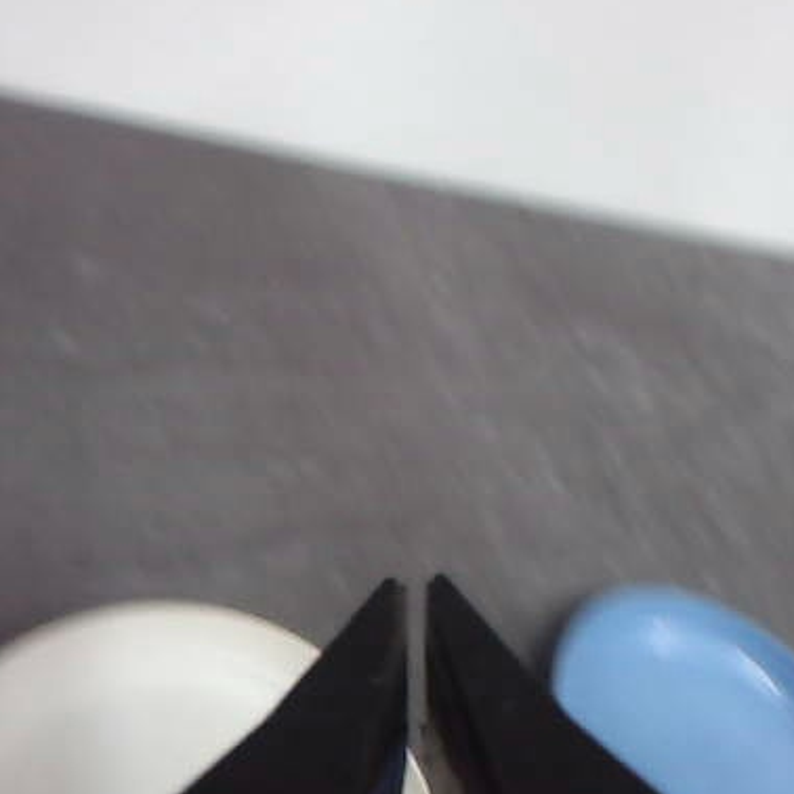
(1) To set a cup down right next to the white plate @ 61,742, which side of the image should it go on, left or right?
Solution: Left.
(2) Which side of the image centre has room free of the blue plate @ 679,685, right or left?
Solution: Left.
